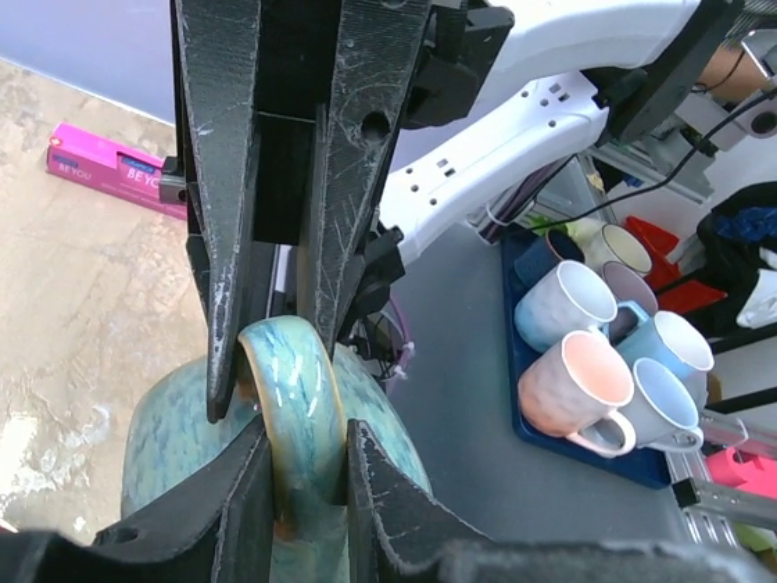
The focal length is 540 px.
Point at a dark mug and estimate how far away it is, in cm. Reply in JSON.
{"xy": [552, 249], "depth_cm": 67.0}
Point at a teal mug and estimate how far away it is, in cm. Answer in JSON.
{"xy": [307, 396], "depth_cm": 12.6}
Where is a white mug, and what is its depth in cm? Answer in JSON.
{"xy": [661, 412], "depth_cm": 54.4}
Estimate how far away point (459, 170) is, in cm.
42.6
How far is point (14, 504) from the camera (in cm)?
35.3
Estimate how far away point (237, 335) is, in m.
0.139
